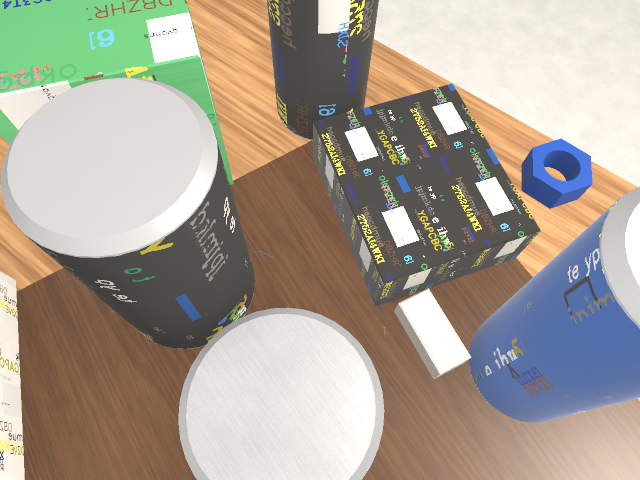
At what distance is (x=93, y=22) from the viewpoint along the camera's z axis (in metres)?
0.210

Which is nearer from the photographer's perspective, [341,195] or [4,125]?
[4,125]

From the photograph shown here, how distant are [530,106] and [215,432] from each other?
5.072 ft

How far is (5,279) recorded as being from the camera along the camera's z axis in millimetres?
254

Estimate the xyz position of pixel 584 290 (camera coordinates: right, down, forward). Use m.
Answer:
(0.074, 0.014, 0.142)

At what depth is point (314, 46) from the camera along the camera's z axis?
23.5 centimetres

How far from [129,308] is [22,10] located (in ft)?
0.440

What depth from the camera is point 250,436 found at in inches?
7.96

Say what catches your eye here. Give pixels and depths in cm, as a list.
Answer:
- box (419, 192): 25.1 cm

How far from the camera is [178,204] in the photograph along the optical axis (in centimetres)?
14.8

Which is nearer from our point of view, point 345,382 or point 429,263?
point 345,382

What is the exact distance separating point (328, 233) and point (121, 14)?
14.3cm

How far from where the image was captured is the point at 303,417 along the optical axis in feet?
0.674

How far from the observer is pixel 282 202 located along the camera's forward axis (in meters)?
0.287

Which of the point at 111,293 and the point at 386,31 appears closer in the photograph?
the point at 111,293

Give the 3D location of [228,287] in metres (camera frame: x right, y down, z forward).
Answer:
(-0.038, 0.020, 0.212)

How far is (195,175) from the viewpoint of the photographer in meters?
0.152
